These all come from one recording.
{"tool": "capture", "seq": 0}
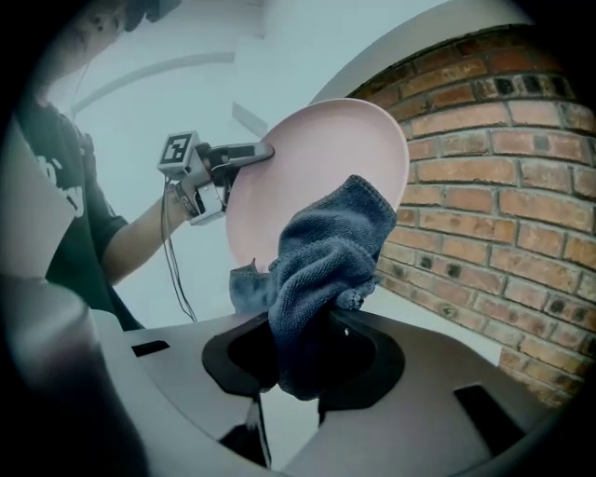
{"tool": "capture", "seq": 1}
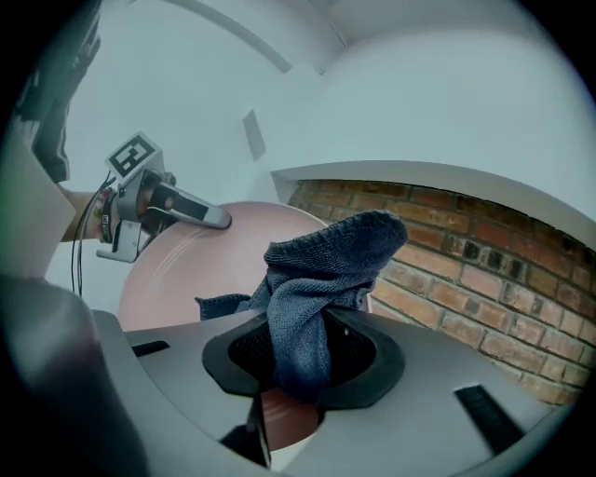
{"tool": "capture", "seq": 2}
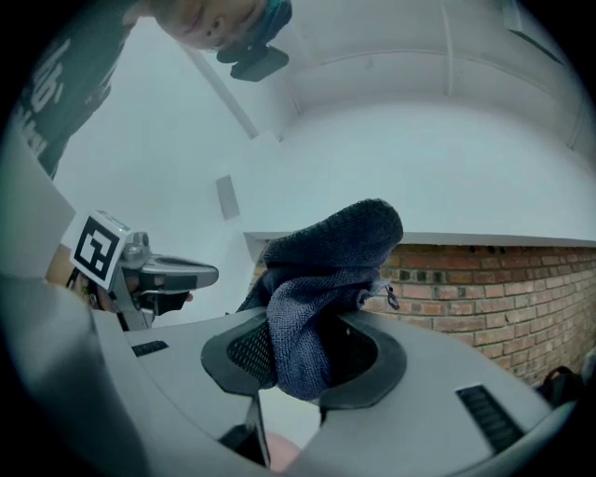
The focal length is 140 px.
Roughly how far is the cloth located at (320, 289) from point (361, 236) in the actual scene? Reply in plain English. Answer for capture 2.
Estimated: 4.2 cm.

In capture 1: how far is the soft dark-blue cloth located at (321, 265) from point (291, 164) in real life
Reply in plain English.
Straight line: 51.8 cm.

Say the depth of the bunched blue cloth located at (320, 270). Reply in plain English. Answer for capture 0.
Somewhere near 8.4 cm.

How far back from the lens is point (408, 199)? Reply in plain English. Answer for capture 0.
Roughly 32.7 cm.

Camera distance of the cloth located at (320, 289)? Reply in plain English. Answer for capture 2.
The camera is 8.7 cm from the cloth located at (320, 289).

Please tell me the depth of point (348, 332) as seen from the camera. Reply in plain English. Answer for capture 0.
Estimated at 6.7 cm.

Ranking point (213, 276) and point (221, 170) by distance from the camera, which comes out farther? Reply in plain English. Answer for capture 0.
Point (213, 276), it's more distant.

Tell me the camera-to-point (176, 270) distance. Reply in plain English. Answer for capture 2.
Somewhere near 13.5 cm.

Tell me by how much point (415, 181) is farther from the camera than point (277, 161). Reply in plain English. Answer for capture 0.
My estimate is 7.7 cm.

